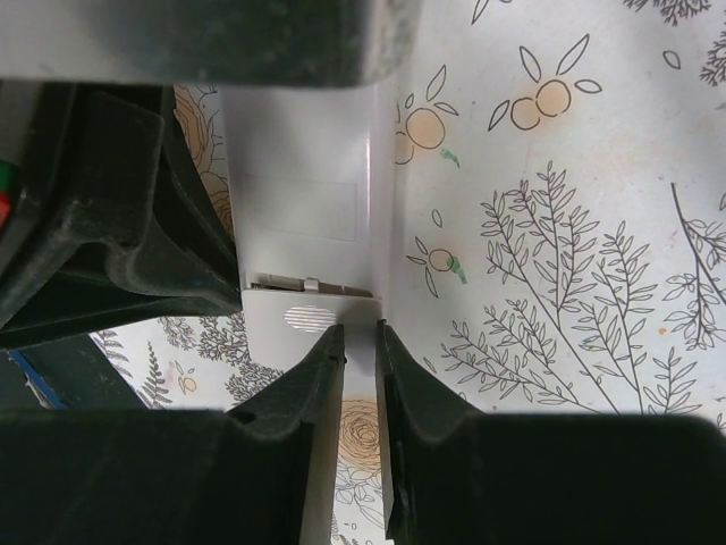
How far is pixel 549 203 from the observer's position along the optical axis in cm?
13.4

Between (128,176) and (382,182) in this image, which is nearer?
(128,176)

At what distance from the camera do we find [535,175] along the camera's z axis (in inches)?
5.18

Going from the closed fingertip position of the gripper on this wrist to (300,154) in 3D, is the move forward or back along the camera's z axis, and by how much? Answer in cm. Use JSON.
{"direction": "back", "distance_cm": 1.9}

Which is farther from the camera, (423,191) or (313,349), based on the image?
(423,191)

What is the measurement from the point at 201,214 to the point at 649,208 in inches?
5.04

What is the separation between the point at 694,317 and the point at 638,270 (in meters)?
0.022

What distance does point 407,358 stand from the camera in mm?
112

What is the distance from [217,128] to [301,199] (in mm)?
50

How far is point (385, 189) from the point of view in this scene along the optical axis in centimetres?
13.4

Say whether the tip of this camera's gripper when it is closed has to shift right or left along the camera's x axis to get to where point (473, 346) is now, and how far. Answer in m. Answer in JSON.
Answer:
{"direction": "right", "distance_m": 0.041}

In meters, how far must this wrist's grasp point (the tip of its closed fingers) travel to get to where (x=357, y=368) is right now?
0.015

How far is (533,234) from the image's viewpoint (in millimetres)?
138

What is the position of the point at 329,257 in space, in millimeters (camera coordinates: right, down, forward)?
(-11, -6, 141)

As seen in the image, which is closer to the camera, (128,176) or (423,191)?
(128,176)

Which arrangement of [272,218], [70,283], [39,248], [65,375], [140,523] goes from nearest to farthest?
[140,523]
[39,248]
[70,283]
[272,218]
[65,375]

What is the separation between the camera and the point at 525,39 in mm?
120

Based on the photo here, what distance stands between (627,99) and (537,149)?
25 mm

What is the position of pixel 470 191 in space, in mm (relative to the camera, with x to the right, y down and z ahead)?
(33, -27, 140)

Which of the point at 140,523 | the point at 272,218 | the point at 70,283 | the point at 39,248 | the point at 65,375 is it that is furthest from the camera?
the point at 65,375

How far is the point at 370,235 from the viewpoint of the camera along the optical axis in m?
0.136

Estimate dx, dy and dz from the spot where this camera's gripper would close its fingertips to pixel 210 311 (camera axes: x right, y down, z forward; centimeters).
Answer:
(-5.2, -0.7, 0.5)

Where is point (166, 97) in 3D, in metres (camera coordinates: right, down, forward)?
(-0.042, -0.038, 0.093)

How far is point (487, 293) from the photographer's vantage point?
15.1 centimetres

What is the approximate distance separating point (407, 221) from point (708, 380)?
0.107 meters

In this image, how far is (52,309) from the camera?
115 mm

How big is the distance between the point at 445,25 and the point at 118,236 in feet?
0.350
